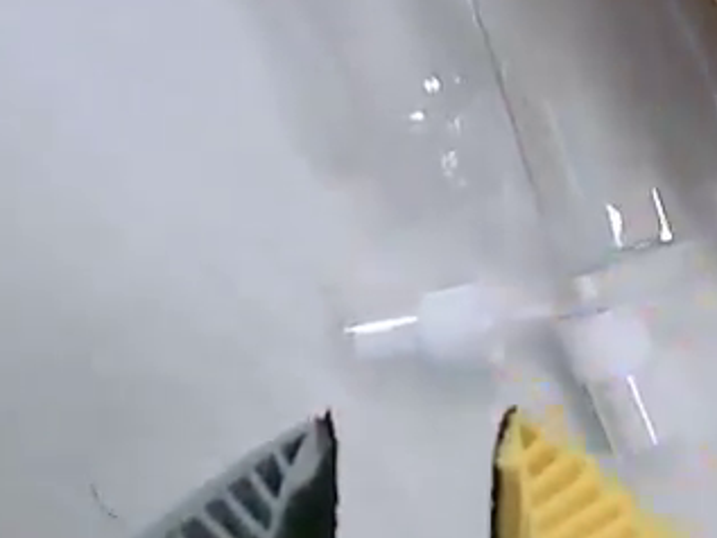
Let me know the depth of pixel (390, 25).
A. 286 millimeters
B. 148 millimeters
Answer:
A. 286 millimeters
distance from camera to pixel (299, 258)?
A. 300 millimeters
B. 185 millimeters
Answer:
A. 300 millimeters
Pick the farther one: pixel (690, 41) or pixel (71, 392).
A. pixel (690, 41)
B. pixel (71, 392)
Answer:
B. pixel (71, 392)
